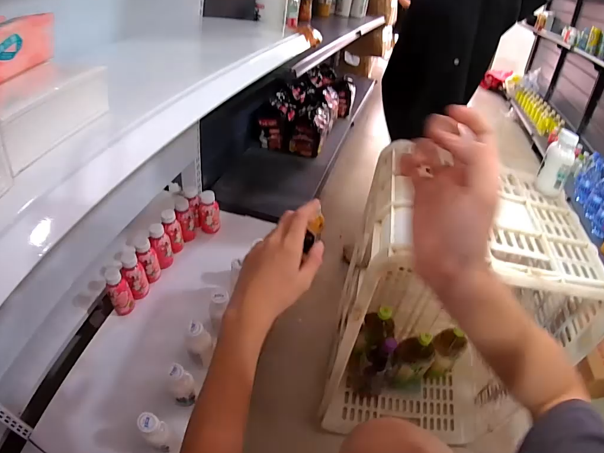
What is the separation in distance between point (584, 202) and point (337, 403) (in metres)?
1.505

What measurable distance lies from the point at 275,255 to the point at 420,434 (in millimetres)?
287

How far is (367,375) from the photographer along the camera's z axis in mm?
830

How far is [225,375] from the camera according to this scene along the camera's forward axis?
35.3 centimetres

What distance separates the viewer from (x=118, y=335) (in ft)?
2.460

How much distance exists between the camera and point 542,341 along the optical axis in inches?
10.68

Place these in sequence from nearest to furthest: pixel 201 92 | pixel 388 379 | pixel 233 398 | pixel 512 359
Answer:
pixel 512 359, pixel 233 398, pixel 201 92, pixel 388 379

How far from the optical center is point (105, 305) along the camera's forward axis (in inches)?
36.96

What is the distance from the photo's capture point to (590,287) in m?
0.375

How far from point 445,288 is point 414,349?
0.587 metres

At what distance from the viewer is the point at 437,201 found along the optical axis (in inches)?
10.96

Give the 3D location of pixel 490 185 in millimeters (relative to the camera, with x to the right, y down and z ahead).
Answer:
(133, -29, 233)

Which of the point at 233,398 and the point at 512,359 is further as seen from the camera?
the point at 233,398

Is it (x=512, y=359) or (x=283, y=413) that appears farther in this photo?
(x=283, y=413)

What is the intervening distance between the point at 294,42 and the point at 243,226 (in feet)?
1.857

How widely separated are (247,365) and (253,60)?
0.429 meters

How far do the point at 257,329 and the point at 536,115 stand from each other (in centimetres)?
261.1

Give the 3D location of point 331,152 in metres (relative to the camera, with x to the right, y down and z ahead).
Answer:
(0.115, -0.296, 1.441)

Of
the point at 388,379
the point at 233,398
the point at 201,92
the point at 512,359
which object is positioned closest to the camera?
the point at 512,359

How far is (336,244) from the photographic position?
4.024ft

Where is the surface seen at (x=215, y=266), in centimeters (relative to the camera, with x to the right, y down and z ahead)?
(-21.9, 10.1, 90.3)

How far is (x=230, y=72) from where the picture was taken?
455 mm
